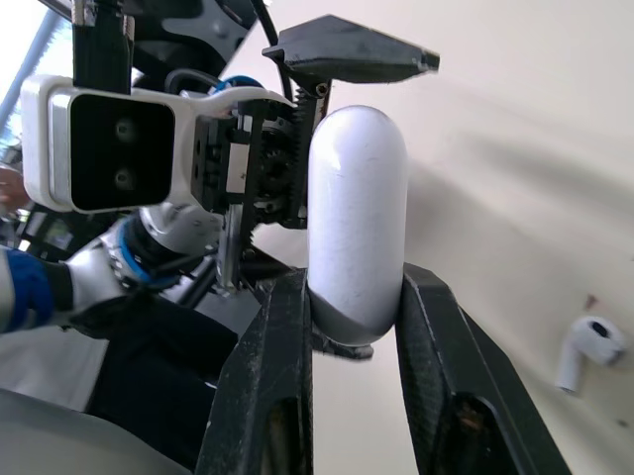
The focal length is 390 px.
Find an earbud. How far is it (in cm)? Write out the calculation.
Position in the image: (592, 336)
Endpoints: (558, 378), (612, 323)
Span in pixels = sqrt((612 - 558)^2 + (378 - 323)^2) = 77 px
Physical span ≈ 2.9 cm
Distance from the camera = focal length * physical span / span in pixels = 390 * 2.9 / 77 = 14.7 cm
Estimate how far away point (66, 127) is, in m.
0.124
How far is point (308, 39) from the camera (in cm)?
12.3
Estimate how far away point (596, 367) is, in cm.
14.1
